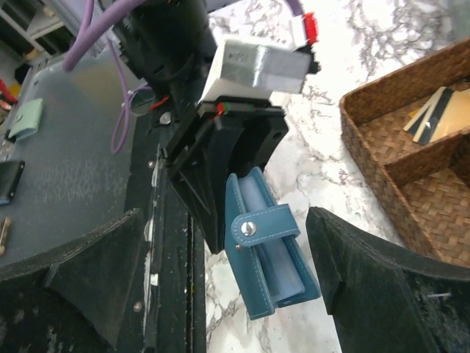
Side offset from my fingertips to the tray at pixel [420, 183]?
Right: 23.1 centimetres.

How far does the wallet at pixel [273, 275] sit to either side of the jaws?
Right: 3.0 centimetres.

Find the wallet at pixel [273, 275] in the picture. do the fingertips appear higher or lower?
Higher.

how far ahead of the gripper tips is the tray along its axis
13.9 centimetres.

